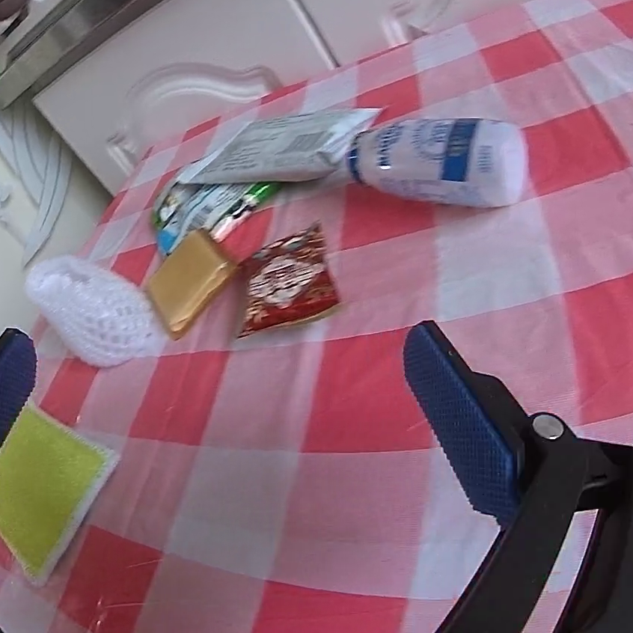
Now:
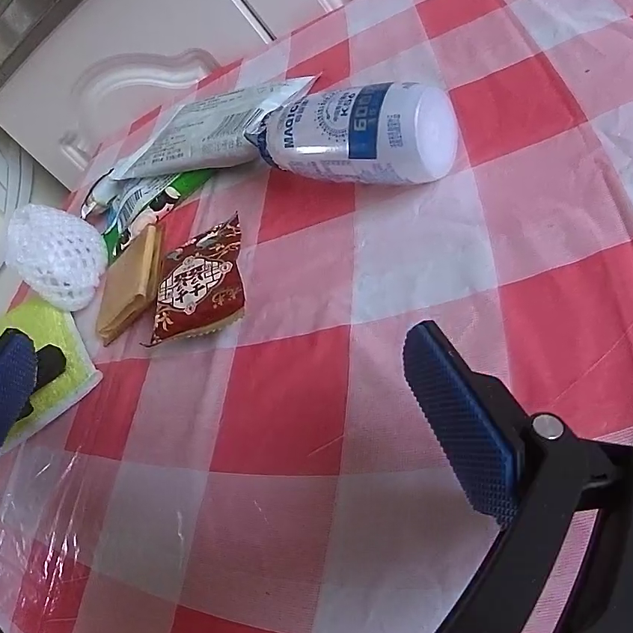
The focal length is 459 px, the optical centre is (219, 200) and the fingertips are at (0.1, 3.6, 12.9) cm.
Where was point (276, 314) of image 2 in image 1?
[364, 312]
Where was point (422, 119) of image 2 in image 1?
[507, 151]
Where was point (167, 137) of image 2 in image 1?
[239, 148]
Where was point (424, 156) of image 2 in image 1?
[506, 182]
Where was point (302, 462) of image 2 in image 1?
[397, 439]
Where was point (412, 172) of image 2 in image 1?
[494, 196]
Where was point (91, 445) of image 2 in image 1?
[163, 432]
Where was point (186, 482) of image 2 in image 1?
[276, 463]
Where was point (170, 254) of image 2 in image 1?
[255, 254]
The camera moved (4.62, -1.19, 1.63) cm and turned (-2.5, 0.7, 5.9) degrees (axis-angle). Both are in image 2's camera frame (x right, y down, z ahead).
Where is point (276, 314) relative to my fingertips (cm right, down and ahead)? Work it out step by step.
In image 1: (364, 312)
Lens distortion: too large to triangulate
Depth ~ 19.1 cm
Right of the camera ~ 2.5 cm
Down from the camera ~ 4.9 cm
Offset = (right, down, depth) - fingertips = (2.5, 4.9, 19.1) - (0.1, 3.6, 12.9) = (2.4, 1.3, 6.2) cm
Between the fingers? no
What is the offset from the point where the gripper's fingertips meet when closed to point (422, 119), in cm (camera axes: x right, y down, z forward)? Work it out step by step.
In image 1: (507, 151)
Lens distortion: too large to triangulate
Depth ~ 15.6 cm
Right of the camera ~ 7.5 cm
Down from the camera ~ -3.0 cm
Offset = (right, down, depth) - fingertips = (7.5, -3.0, 15.6) - (0.1, 3.6, 12.9) = (7.4, -6.6, 2.7) cm
Between the fingers? no
